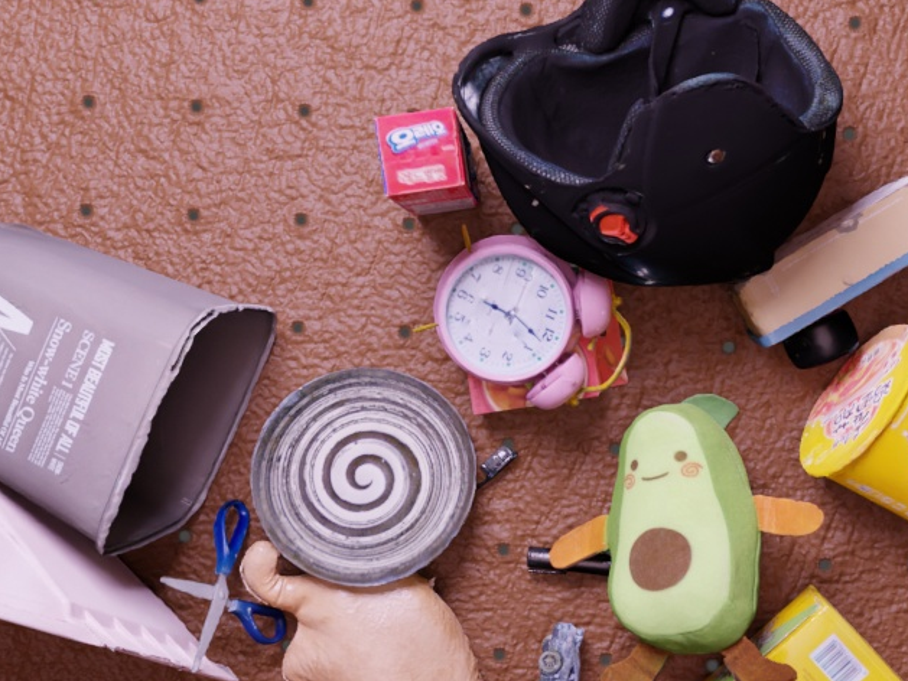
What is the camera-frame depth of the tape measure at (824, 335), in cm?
105.2
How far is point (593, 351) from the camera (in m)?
1.040
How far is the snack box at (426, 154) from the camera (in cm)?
97.6
